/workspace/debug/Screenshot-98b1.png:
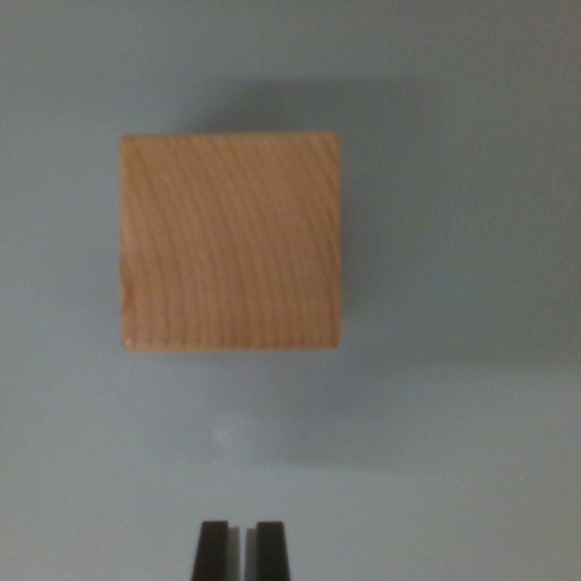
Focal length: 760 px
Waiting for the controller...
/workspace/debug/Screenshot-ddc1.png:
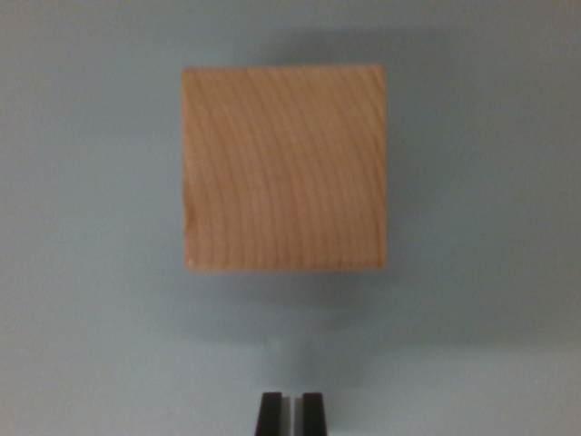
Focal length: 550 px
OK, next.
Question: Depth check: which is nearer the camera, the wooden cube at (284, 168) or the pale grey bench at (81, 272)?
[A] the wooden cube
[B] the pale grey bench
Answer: A

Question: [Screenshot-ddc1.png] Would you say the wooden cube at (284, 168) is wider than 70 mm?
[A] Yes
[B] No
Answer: B

